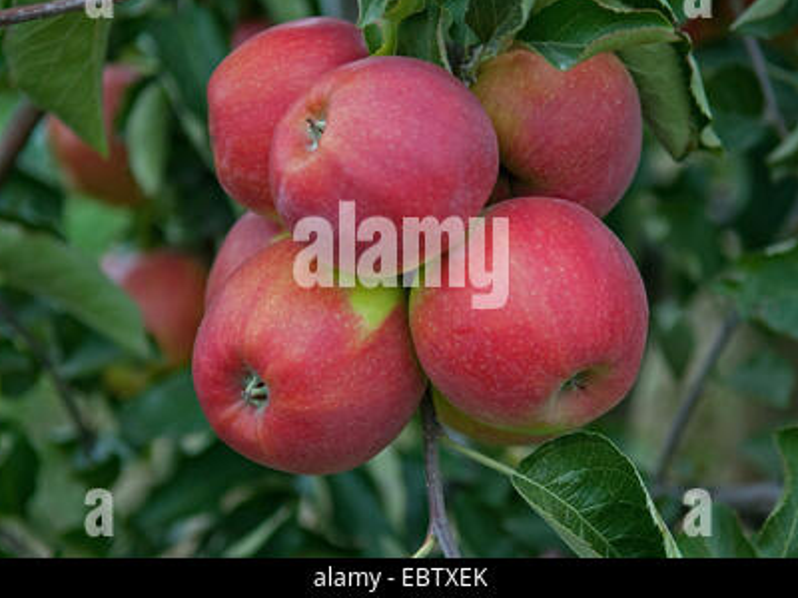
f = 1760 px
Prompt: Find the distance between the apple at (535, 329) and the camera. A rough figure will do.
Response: roughly 22 inches

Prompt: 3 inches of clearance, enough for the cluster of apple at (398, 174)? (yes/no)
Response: no

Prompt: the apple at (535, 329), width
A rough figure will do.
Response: roughly 3 inches

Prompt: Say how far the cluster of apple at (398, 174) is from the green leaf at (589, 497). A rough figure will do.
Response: roughly 5 inches

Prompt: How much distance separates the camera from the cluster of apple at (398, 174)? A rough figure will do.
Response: roughly 21 inches

